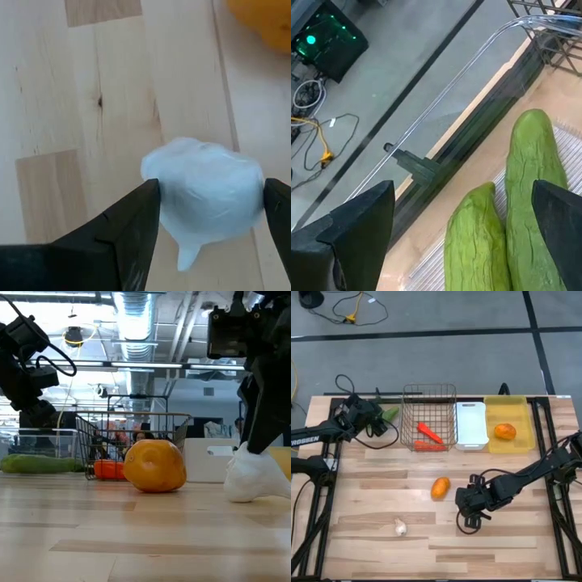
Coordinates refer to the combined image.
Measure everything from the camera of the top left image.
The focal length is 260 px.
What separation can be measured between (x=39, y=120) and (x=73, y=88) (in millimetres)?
27

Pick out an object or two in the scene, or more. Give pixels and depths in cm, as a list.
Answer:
- white garlic bulb (204, 190): 10.2 cm

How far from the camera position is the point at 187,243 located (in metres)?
0.119

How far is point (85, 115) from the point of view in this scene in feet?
0.531

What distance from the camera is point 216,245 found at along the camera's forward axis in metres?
0.145

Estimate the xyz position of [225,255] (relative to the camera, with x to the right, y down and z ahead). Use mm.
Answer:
(46, 63, 144)

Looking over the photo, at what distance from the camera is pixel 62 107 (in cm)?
16.5

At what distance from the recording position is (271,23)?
115 mm

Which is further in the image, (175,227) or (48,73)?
(48,73)

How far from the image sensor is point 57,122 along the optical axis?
165mm

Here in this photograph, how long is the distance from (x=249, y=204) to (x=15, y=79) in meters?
0.151

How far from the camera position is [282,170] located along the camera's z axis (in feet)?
0.463

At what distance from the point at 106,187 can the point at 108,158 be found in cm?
1.7

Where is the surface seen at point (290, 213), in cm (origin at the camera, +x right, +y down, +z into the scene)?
(4.5, 2.2, 7.6)

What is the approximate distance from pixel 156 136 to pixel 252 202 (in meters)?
0.071

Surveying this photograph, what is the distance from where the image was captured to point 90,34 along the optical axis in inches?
6.44

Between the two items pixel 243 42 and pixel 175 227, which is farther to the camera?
pixel 243 42

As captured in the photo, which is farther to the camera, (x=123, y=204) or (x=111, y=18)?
(x=111, y=18)
